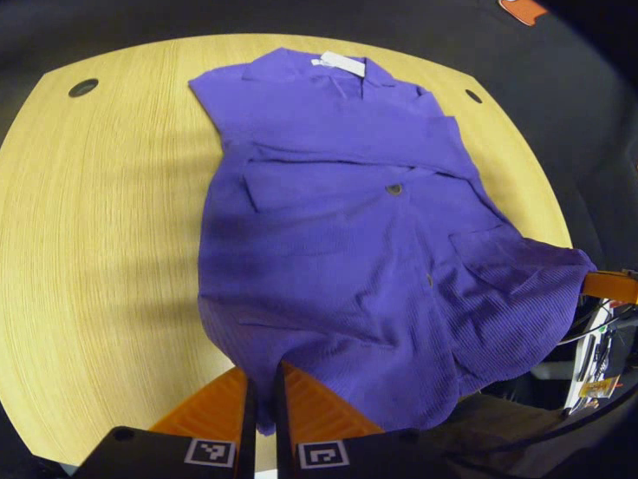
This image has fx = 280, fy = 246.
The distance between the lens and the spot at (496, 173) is 0.480m.
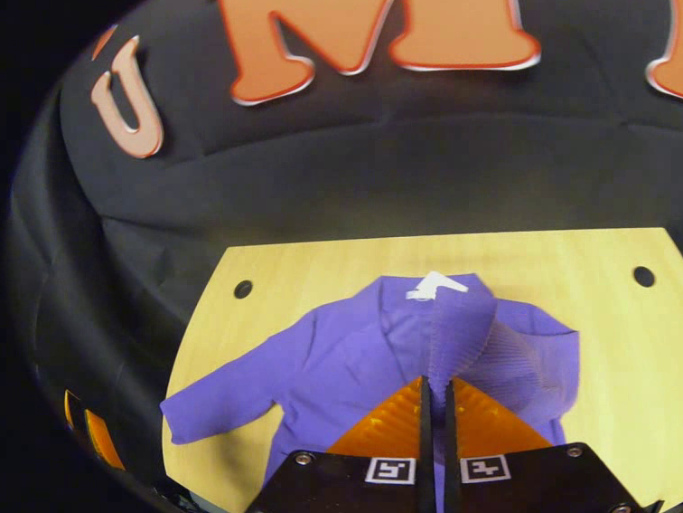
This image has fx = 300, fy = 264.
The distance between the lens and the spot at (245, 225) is 0.637m.
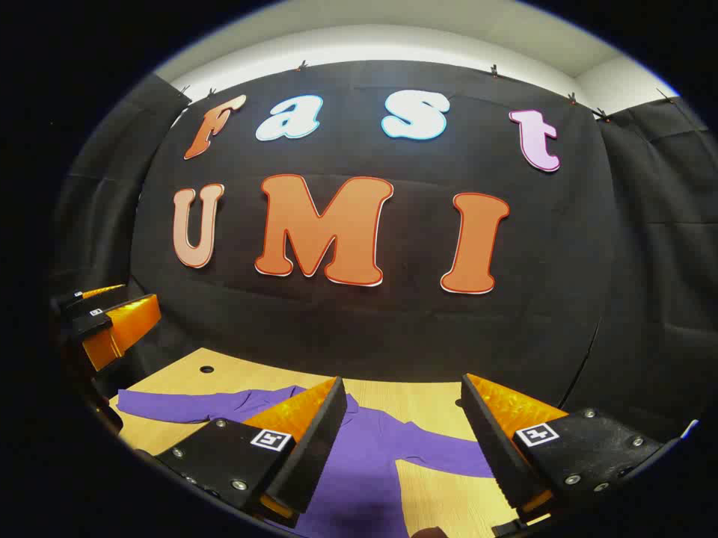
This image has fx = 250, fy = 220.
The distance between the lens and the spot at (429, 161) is 0.544m.
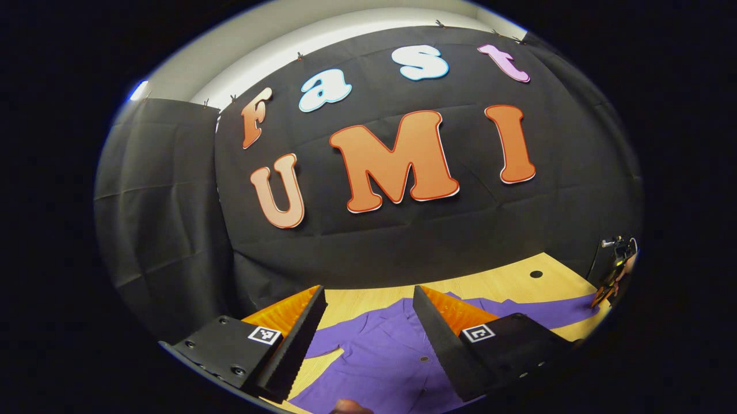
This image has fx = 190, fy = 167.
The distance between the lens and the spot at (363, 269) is 0.767m.
